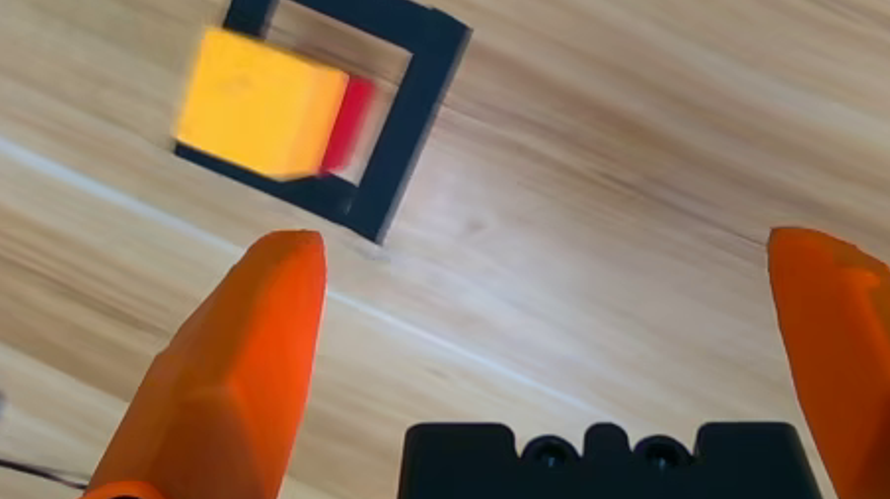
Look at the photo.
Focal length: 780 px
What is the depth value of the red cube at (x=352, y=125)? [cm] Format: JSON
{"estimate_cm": 31.8}

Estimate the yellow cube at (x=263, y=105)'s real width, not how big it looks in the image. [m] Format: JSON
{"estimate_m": 0.051}

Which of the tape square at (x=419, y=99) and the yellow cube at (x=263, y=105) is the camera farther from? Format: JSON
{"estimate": "tape square"}

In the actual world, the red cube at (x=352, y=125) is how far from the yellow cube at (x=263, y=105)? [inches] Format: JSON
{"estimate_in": 2.6}

